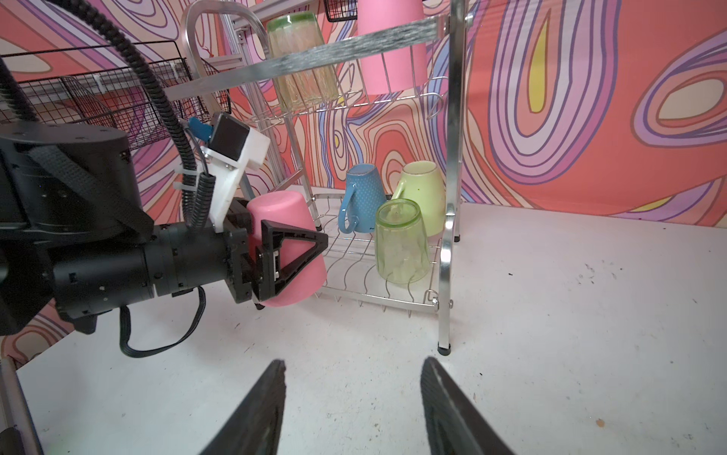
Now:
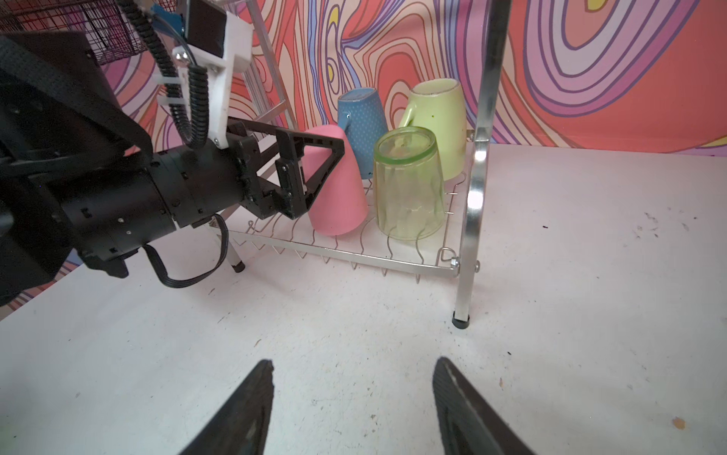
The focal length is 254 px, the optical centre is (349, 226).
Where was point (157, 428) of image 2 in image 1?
[197, 440]
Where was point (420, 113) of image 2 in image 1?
[409, 187]
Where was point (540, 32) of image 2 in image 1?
[500, 124]
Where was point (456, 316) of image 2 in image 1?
[439, 345]
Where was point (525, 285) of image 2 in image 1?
[494, 320]
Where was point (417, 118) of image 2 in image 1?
[407, 191]
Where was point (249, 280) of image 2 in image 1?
[269, 316]
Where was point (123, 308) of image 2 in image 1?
[158, 341]
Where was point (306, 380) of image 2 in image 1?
[321, 398]
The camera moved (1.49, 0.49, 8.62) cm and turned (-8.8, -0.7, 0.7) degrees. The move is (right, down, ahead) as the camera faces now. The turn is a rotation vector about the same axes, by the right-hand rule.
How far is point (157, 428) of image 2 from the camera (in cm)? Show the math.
In image 1: (197, 440)
Lens distortion: small, but non-square pixels can throw off triangulation
Estimated depth: about 24.7 cm
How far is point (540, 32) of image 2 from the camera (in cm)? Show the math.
In image 1: (500, 124)
Lens distortion: small, but non-square pixels can throw off triangulation
Estimated depth: about 40.0 cm
